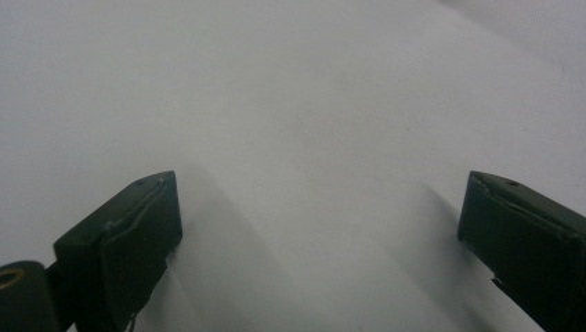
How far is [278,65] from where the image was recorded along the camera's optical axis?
0.133 metres

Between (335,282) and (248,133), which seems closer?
(335,282)

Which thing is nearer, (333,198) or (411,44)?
(333,198)

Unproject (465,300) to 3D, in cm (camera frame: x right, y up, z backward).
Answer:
(5.5, -4.3, -9.5)

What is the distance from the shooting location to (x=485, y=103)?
0.126m

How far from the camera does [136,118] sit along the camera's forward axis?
0.396 feet

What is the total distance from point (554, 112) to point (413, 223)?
0.271 feet

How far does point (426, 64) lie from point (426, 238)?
7.9cm

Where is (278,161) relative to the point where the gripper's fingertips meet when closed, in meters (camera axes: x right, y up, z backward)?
(-0.014, 0.008, -0.001)

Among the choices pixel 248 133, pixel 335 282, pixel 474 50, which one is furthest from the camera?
pixel 474 50

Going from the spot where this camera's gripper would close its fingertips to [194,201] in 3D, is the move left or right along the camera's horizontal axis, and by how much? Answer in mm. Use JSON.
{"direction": "left", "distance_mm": 44}

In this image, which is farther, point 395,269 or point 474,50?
point 474,50

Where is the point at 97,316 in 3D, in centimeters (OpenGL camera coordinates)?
(-3.8, -2.9, -5.8)

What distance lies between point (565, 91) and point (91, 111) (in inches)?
7.92

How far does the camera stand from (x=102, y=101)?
0.124 metres

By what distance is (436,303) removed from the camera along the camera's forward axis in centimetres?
9.4

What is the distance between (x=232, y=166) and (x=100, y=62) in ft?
0.267

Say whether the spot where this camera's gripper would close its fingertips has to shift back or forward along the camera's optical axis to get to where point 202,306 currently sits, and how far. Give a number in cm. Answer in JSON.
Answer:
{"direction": "back", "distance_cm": 2.0}

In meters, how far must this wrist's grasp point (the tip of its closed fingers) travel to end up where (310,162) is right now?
0.008

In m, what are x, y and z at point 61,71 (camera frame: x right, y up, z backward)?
(-0.101, 0.041, -0.131)

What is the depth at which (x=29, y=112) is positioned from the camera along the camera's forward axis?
0.121m

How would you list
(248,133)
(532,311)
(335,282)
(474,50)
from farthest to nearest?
1. (474,50)
2. (248,133)
3. (335,282)
4. (532,311)

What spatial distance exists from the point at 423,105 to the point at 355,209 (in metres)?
0.055

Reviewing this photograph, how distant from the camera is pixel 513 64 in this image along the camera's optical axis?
0.446 feet

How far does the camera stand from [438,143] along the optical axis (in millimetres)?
117

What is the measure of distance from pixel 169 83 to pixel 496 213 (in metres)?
0.126

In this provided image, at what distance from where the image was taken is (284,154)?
0.375ft
